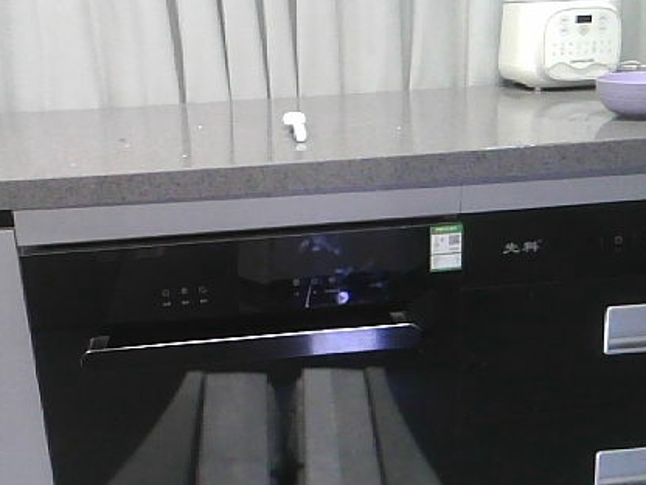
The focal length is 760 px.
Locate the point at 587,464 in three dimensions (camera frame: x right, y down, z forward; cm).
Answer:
(40.1, 33.7, 120.5)

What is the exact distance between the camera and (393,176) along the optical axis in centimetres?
101.5

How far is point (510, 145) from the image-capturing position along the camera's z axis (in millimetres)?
1034

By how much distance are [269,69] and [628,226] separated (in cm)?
79.8

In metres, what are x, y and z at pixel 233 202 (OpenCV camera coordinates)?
(-0.118, -0.052, 1.004)

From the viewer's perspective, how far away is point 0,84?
156.4 cm

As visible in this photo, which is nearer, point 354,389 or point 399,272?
point 354,389

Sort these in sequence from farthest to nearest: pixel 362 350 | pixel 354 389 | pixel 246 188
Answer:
pixel 362 350 → pixel 246 188 → pixel 354 389

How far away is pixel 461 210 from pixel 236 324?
343 millimetres

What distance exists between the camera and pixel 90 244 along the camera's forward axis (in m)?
0.993

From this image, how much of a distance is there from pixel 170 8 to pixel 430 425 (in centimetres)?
96.5

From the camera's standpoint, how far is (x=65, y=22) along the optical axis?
152.4 cm

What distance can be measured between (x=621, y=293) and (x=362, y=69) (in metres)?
0.735

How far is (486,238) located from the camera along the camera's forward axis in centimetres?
106.6

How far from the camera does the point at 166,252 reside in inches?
39.56

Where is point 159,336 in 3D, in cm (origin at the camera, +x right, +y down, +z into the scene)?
(-22.2, 12.8, 103.1)

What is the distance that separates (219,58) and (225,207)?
0.649 m

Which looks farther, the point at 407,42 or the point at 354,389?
the point at 407,42

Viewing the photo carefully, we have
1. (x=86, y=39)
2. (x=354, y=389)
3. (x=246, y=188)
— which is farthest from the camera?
(x=86, y=39)

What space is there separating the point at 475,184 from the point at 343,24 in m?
0.679

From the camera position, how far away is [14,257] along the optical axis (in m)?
0.978

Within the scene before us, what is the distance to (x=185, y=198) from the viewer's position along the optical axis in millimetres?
990

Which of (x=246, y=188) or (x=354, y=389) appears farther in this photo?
(x=246, y=188)
